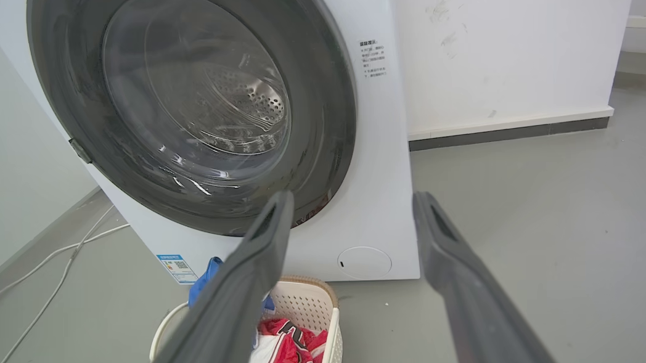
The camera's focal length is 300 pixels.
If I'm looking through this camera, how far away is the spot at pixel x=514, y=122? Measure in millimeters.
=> Somewhere near 998 mm.
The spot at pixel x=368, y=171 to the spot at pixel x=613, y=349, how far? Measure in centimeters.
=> ~52.0 cm
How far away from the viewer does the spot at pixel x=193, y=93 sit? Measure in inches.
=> Close to 20.7 in.
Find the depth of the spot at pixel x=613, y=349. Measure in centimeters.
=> Its depth is about 46.6 cm.
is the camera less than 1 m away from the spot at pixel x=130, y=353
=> Yes
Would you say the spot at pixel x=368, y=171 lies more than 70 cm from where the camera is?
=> No
